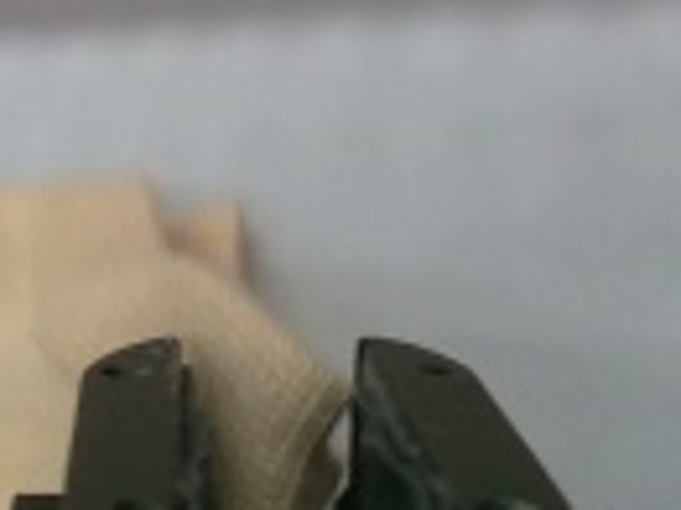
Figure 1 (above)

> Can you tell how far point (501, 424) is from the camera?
Its depth is about 86 mm.
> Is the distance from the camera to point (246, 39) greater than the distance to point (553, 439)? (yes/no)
yes
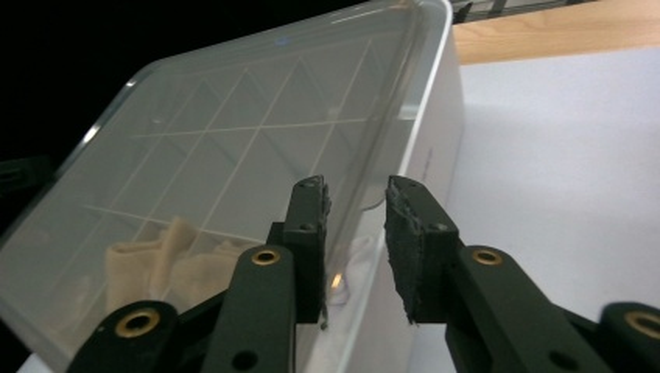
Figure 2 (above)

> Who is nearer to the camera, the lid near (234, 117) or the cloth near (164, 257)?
The cloth.
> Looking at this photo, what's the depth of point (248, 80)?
It's roughly 293 mm from the lens.
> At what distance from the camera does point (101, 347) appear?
Depth: 52 mm.
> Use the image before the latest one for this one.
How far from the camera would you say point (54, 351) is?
Roughly 127 mm.
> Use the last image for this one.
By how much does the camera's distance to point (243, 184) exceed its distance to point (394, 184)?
Around 126 mm, I think.
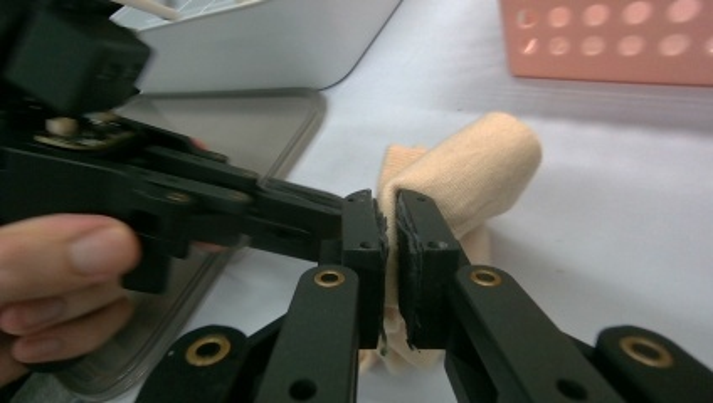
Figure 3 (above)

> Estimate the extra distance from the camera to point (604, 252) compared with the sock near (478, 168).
36 mm.
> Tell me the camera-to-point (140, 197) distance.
Approximately 121 mm.
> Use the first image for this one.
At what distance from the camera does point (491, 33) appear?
166 mm.
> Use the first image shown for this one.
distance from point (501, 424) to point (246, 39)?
About 107 mm apart.
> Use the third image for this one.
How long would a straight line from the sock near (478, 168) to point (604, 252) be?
Looks like 75 mm.
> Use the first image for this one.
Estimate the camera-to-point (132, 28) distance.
Somewhere near 188 mm.
